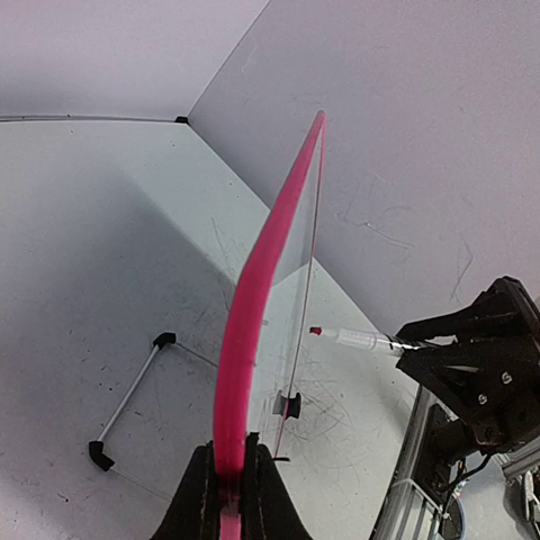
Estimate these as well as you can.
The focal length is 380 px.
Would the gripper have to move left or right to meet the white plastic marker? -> right
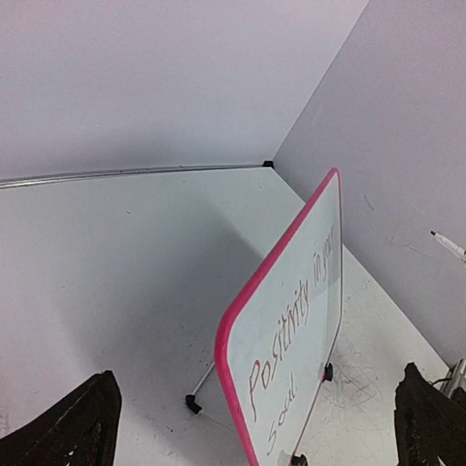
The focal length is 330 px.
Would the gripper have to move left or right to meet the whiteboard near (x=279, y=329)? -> right
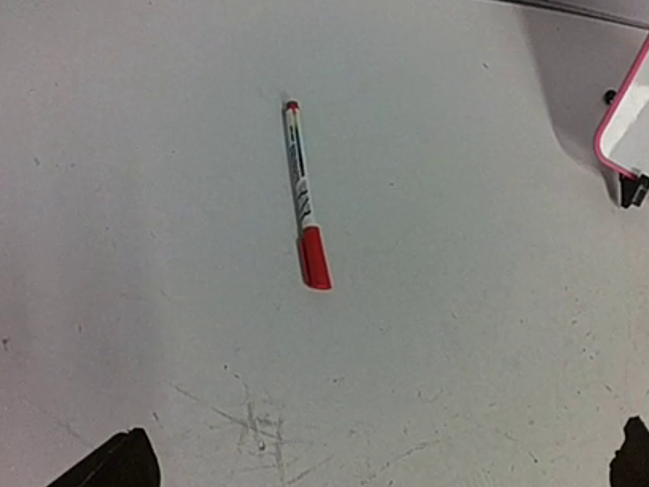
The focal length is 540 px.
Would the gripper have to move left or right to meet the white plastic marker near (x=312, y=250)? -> left
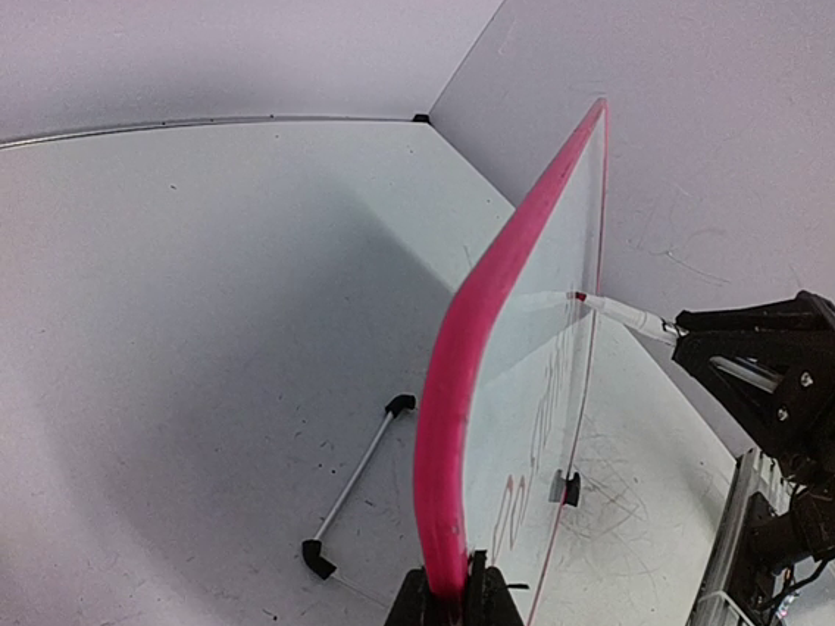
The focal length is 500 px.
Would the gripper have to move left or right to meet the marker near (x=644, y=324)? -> right
